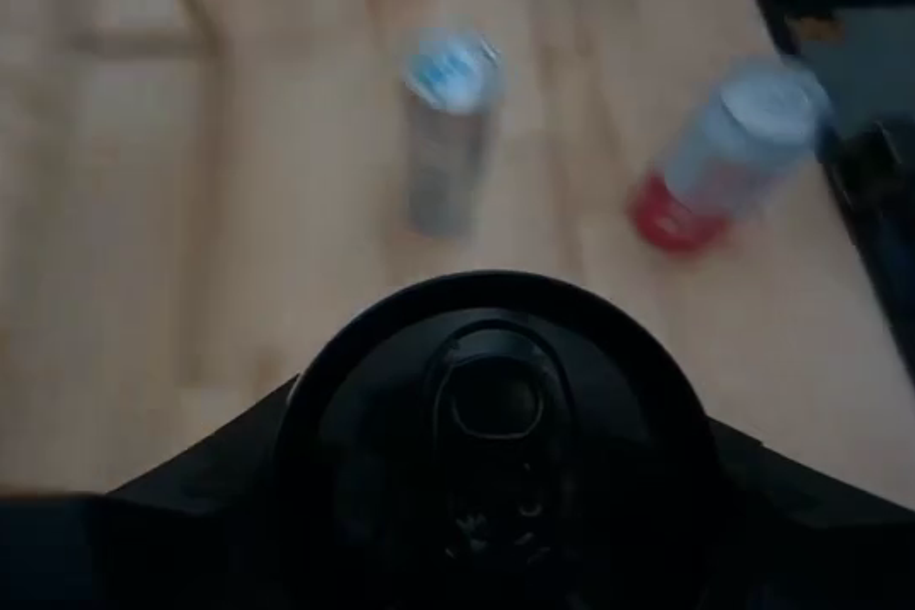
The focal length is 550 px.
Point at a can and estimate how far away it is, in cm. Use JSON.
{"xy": [450, 69], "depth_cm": 27.6}
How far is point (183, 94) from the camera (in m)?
0.44
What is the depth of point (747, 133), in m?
0.28
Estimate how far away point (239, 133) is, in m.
0.43
